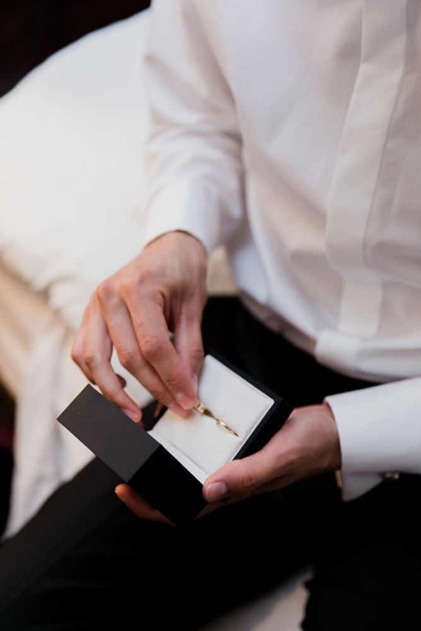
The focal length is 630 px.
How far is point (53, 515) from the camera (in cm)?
52.9
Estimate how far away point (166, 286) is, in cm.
47.9
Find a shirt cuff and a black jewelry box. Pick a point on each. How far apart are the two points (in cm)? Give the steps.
Shirt cuff: at (183, 214), depth ≈ 54.9 cm
Black jewelry box: at (180, 440), depth ≈ 44.4 cm
Gap across the image ≈ 17.6 cm
Depth gap = 54.9 - 44.4 = 10.5 cm
Straight-line distance = sqrt(gap across the image^2 + depth gap^2) = sqrt(17.6^2 + 10.5^2) = 20.5 cm
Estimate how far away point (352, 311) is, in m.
0.52
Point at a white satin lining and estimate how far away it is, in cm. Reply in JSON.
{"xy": [204, 430], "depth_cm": 44.1}
